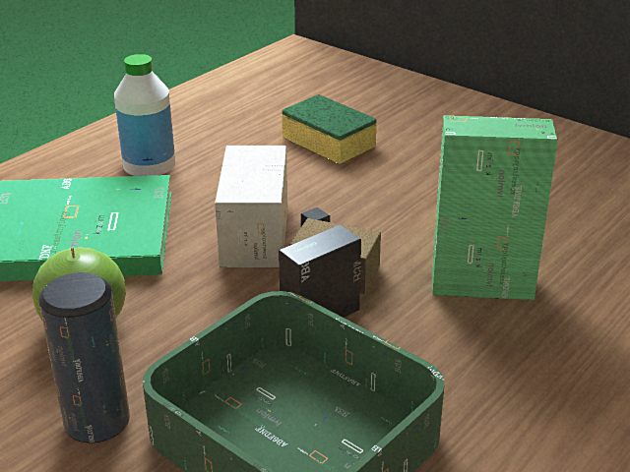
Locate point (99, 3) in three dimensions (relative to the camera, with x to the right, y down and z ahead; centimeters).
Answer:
(-77.0, -83.4, 349.2)

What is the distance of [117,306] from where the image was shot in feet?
2.846

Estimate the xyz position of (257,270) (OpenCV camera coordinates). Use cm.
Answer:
(-5.7, 3.5, 97.2)

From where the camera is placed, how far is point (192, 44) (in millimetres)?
3162

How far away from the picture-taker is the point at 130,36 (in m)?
3.222

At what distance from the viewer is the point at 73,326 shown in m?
0.705

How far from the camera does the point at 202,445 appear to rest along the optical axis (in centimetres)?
71.2

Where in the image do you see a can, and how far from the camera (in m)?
(85, 356), 0.721 m

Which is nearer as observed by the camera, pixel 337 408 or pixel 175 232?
pixel 337 408

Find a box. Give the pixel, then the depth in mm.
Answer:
[492, 206], 877 mm

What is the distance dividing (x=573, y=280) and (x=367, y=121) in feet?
1.100

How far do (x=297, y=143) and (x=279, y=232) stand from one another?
0.265 meters

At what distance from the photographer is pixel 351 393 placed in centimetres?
81.6

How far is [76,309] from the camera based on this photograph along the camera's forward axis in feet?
2.301

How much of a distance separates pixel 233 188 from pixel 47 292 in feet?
0.925

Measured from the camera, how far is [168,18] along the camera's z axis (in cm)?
336.5

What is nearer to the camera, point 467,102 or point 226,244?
point 226,244

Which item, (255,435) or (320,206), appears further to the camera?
(320,206)

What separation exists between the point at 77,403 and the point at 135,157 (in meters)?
0.433
